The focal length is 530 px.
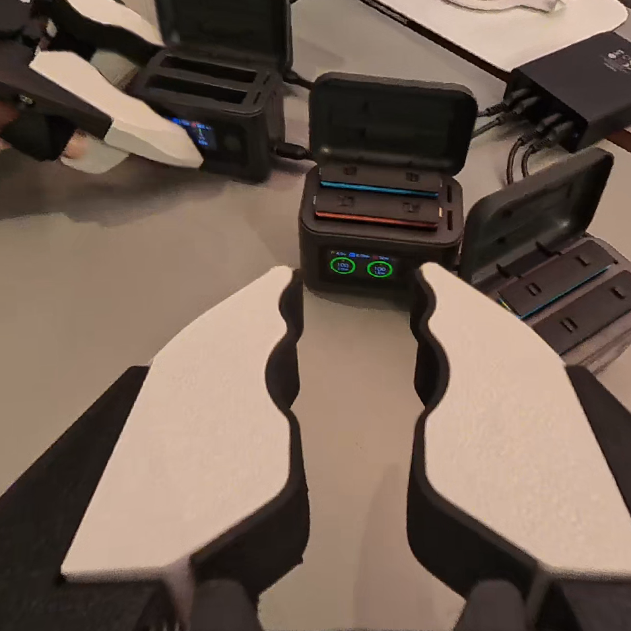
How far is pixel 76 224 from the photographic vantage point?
0.31m

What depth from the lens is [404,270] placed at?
0.821 feet

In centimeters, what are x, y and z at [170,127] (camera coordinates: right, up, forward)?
(-7.6, 10.0, 29.1)

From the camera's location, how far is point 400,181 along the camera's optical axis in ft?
0.80

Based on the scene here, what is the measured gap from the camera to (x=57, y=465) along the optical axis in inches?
3.11

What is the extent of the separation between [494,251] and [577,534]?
0.17m

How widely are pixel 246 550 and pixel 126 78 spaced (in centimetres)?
32.8

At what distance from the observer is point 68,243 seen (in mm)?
300

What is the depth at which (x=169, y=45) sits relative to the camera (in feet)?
1.04

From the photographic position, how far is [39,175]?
0.33m

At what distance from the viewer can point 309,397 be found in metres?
0.25

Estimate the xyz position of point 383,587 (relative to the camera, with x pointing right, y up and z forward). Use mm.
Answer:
(27, -104, 203)

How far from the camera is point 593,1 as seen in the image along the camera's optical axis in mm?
440

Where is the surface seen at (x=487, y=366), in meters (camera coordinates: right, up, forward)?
(0.031, -0.009, 0.091)
